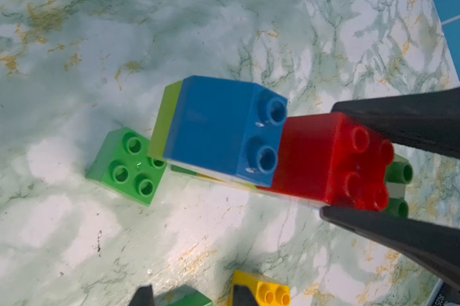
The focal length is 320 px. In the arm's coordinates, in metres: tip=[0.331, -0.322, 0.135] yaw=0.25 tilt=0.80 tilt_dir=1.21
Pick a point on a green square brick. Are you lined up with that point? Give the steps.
Green square brick: at (128, 165)
Where the gripper would land if it went straight down: (88, 241)
Error right in the image ≈ 0.010 m
Error up in the image ≈ 0.043 m
Image right, in the arm's axes = (cos(yaw), sin(yaw)) = (cos(0.25), sin(0.25)) = (0.969, 0.247)
Image up, in the arm's axes = (-sin(yaw), cos(yaw)) = (-0.247, 0.969)
Move = error right × image right + error up × image up = 0.010 × (0.969, 0.247) + 0.043 × (-0.247, 0.969) = (-0.001, 0.044) m
Goal = tip + move = (0.331, -0.322) + (-0.001, 0.044) = (0.330, -0.278) m
Distance to move = √((-0.001)² + 0.044²) = 0.044 m
Lined up (within 0.02 m)? 0.044 ≥ 0.02, so no
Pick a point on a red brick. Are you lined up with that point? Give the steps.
Red brick: at (321, 158)
Where the gripper would land if it went straight down: (88, 241)
Error right in the image ≈ 0.051 m
Error up in the image ≈ 0.042 m
Image right, in the arm's axes = (cos(yaw), sin(yaw)) = (cos(0.25), sin(0.25)) = (0.969, 0.247)
Image up, in the arm's axes = (-sin(yaw), cos(yaw)) = (-0.247, 0.969)
Move = error right × image right + error up × image up = 0.051 × (0.969, 0.247) + 0.042 × (-0.247, 0.969) = (0.039, 0.053) m
Goal = tip + move = (0.331, -0.322) + (0.039, 0.053) = (0.370, -0.269) m
Distance to move = √(0.039² + 0.053²) = 0.066 m
Lined up (within 0.02 m)? 0.066 ≥ 0.02, so no
